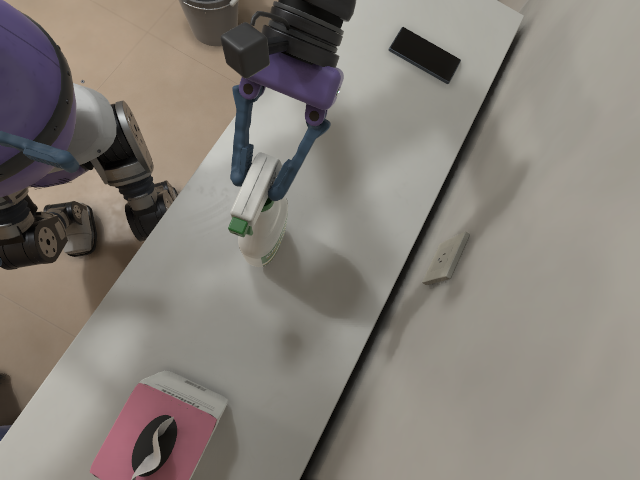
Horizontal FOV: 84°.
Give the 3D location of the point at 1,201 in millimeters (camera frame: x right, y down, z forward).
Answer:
(-801, -97, 901)

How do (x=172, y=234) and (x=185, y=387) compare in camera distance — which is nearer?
(x=185, y=387)

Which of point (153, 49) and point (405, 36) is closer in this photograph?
point (405, 36)

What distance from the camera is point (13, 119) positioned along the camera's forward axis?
530 mm

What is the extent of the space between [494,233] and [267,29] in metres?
0.326

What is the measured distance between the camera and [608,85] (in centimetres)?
36.1

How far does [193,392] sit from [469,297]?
39.6cm

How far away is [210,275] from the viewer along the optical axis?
2.018 feet

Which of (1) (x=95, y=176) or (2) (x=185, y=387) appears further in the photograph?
(1) (x=95, y=176)

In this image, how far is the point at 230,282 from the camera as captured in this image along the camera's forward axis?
2.024ft

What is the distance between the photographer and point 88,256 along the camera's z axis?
1.351 meters

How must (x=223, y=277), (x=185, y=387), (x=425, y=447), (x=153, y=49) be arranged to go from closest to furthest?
1. (x=425, y=447)
2. (x=185, y=387)
3. (x=223, y=277)
4. (x=153, y=49)

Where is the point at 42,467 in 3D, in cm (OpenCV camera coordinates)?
(-40.4, 33.1, 52.2)

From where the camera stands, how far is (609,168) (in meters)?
0.291

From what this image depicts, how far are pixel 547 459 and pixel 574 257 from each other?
5.76 inches

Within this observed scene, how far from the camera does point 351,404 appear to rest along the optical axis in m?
0.577

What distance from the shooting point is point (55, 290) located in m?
1.309

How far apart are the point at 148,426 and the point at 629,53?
2.200 ft

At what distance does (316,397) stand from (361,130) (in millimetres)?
504

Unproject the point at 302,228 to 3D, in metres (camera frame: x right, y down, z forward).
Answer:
(-0.032, -0.021, 0.656)

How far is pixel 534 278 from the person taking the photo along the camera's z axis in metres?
0.306

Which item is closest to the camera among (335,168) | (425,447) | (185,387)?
(425,447)

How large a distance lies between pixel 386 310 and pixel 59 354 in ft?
4.031
